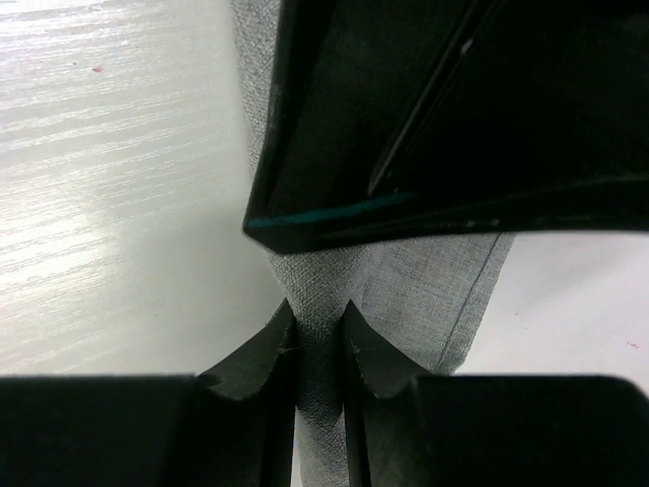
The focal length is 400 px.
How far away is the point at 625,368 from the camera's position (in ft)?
0.853

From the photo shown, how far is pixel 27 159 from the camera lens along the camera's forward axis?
0.111 metres

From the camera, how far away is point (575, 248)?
8.23 inches

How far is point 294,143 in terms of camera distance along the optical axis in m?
0.078

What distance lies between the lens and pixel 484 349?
0.202m

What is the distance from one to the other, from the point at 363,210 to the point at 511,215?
2.8 centimetres

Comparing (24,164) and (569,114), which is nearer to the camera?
(569,114)

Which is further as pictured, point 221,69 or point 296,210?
point 221,69

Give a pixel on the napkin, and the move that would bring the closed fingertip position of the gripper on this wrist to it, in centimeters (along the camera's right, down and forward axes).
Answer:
[426,294], offset (4.9, 0.2, 3.0)

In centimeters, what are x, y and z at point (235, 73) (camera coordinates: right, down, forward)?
(-2.8, -5.4, 12.5)

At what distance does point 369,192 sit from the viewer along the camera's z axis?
7.8cm

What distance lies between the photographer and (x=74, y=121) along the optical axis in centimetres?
11.3

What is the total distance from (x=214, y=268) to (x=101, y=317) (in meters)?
0.039

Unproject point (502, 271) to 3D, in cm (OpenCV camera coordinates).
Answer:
(8.8, 1.3, 19.2)

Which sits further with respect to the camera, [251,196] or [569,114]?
[251,196]

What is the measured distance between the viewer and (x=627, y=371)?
0.262 meters

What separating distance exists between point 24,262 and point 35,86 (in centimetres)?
5.0
